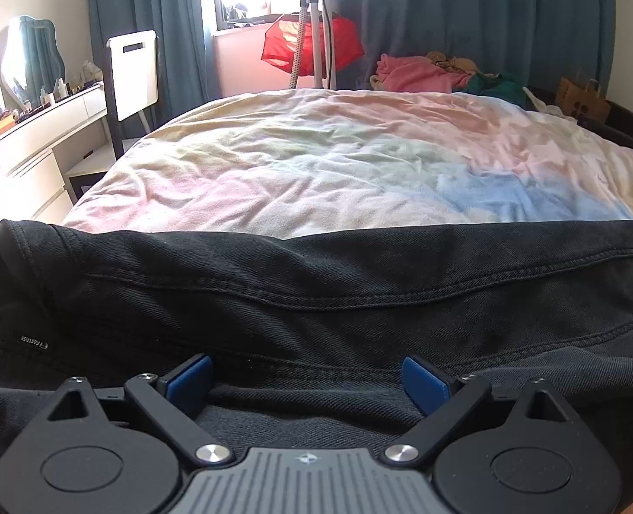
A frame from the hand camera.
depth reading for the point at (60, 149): 1206 mm.
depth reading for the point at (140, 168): 394 mm.
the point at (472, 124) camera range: 496 mm.
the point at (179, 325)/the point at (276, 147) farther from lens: The point at (276, 147).
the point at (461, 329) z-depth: 182 mm.
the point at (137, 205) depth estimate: 319 mm.
